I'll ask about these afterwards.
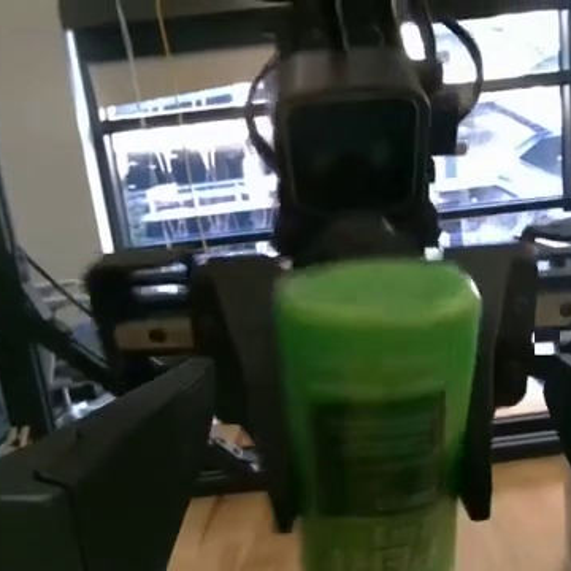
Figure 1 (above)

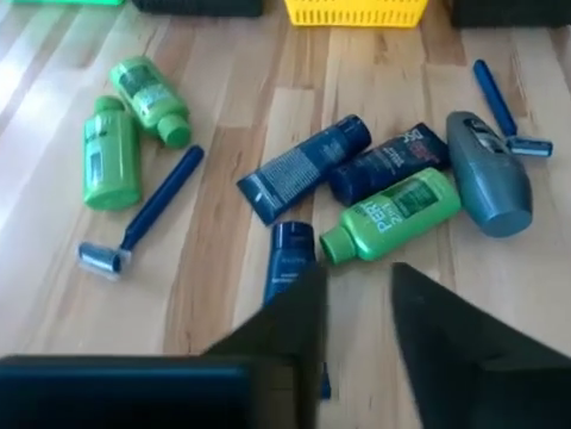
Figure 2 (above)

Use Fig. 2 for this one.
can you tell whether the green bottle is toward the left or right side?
right
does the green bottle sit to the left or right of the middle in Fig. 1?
right
